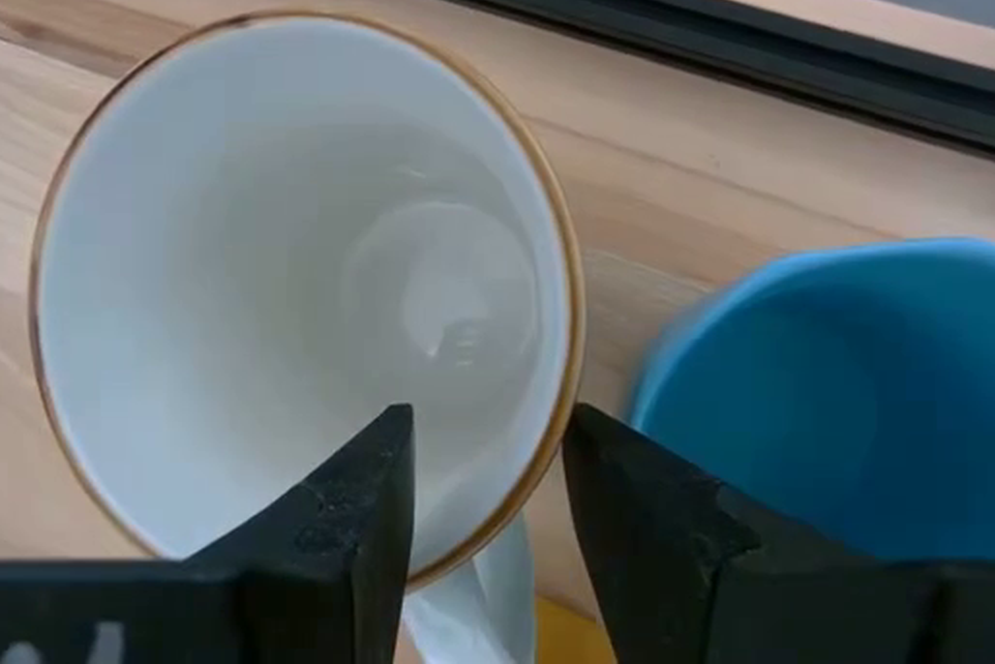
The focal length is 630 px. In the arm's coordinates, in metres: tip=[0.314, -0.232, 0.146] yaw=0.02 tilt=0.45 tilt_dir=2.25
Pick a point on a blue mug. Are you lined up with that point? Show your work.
Blue mug: pixel (852, 382)
Where the gripper would land: (568, 365)
Offset right in the picture: about 0.083 m
Offset up in the picture: about 0.001 m
Picture right, in the arm's axes = (cos(yaw), sin(yaw)) = (cos(0.02), sin(0.02)) = (1.000, 0.020)
Picture up, in the arm's axes = (-sin(yaw), cos(yaw)) = (-0.020, 1.000)
Move = offset right * picture right + offset up * picture up = 0.083 * (1.000, 0.020) + 0.001 * (-0.020, 1.000) = (0.083, 0.003) m
Goal = tip + move = (0.314, -0.232) + (0.083, 0.003) = (0.397, -0.229) m
Length of the move = sqrt(0.083^2 + 0.003^2) = 0.083 m
Lined up (within 0.02 m)? 0.083 >= 0.02, so no
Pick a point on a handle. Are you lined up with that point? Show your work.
Handle: pixel (469, 616)
Where the gripper would land: (568, 365)
Offset right in the picture: about -0.004 m
Offset up in the picture: about -0.034 m
Picture right, in the arm's axes = (cos(yaw), sin(yaw)) = (cos(0.02), sin(0.02)) = (1.000, 0.020)
Picture up, in the arm's axes = (-sin(yaw), cos(yaw)) = (-0.020, 1.000)
Move = offset right * picture right + offset up * picture up = -0.004 * (1.000, 0.020) + (-0.034) * (-0.020, 1.000) = (-0.003, -0.034) m
Goal = tip + move = (0.314, -0.232) + (-0.003, -0.034) = (0.311, -0.266) m
Length of the move = sqrt((-0.003)^2 + (-0.034)^2) = 0.034 m
Lined up (within 0.02 m)? 0.034 >= 0.02, so no
